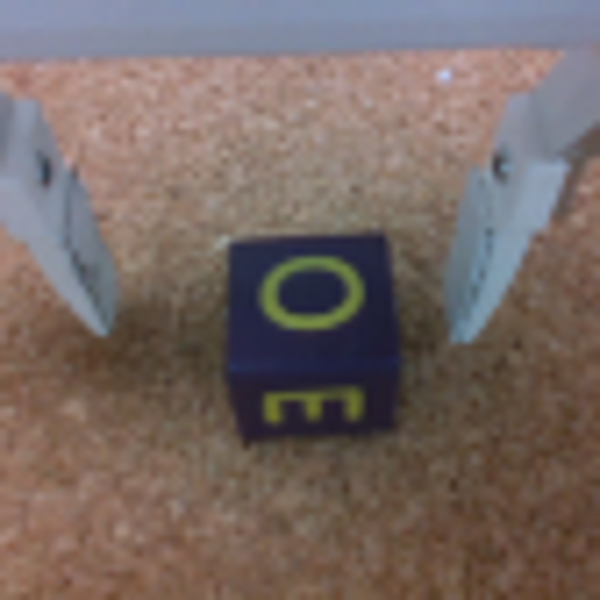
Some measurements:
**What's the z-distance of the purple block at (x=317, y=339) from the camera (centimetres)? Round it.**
roughly 15 centimetres

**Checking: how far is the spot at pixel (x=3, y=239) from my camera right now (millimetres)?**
roughly 210 millimetres

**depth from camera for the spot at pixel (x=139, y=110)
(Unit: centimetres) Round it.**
roughly 24 centimetres

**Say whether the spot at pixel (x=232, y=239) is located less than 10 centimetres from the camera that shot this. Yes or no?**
no

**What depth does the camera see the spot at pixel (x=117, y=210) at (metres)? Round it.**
roughly 0.21 metres

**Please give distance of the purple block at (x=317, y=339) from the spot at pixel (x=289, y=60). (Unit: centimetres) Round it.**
roughly 13 centimetres

